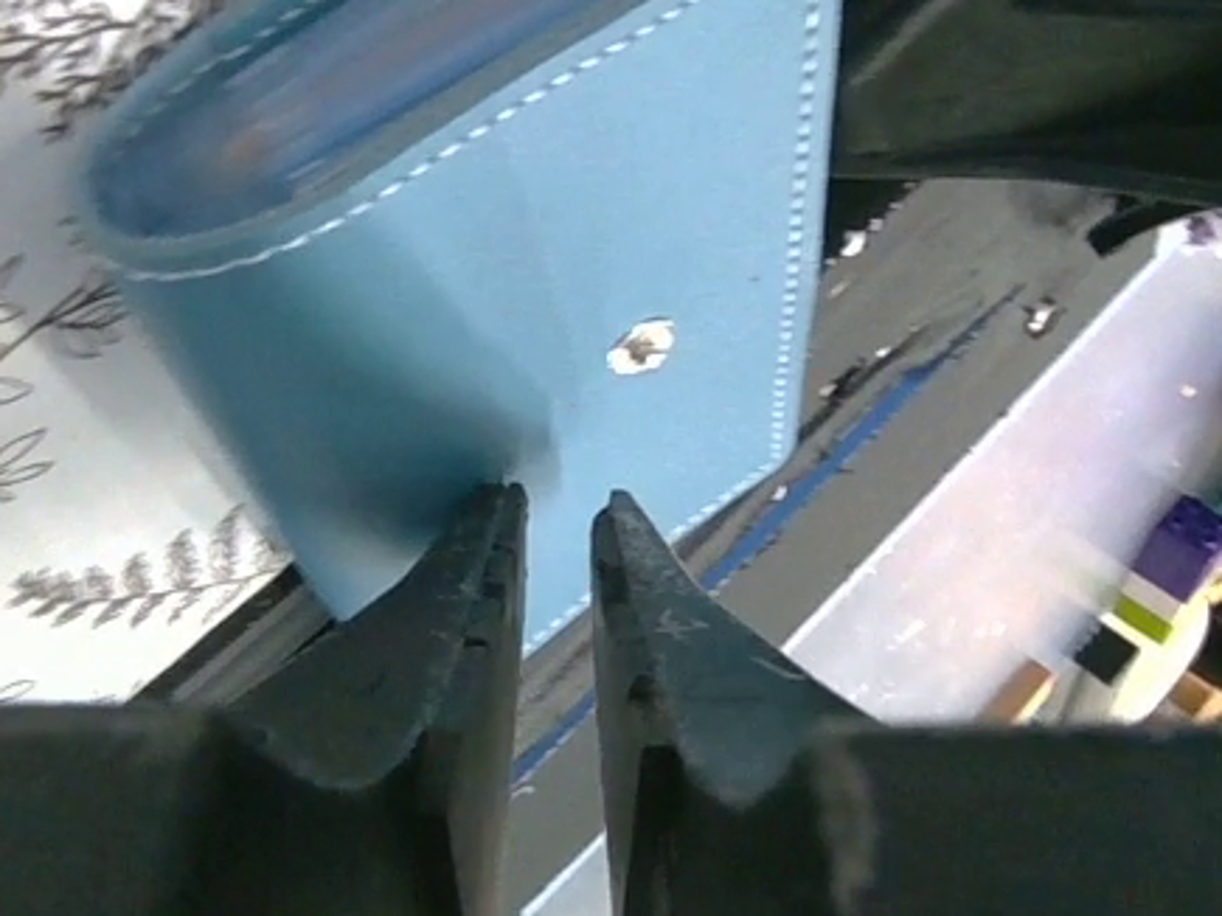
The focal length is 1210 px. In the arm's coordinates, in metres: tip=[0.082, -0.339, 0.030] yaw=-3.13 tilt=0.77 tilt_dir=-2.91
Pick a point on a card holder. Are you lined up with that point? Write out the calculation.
Card holder: pixel (507, 310)
Spot straight below the gripper: (536, 499)
Offset right in the image ~ -0.005 m
Offset up in the image ~ 0.033 m
Image right, in the arm's axes = (cos(yaw), sin(yaw)) = (cos(-3.13), sin(-3.13)) = (-1.000, -0.012)
Image up, in the arm's axes = (-sin(yaw), cos(yaw)) = (0.012, -1.000)
Move = offset right * image right + offset up * image up = -0.005 * (-1.000, -0.012) + 0.033 * (0.012, -1.000) = (0.005, -0.033) m
Target = tip + move = (0.082, -0.339) + (0.005, -0.033) = (0.087, -0.372) m
Distance to move = sqrt(0.005**2 + (-0.033)**2) = 0.033 m
Lined up (within 0.02 m)? 0.033 >= 0.02, so no
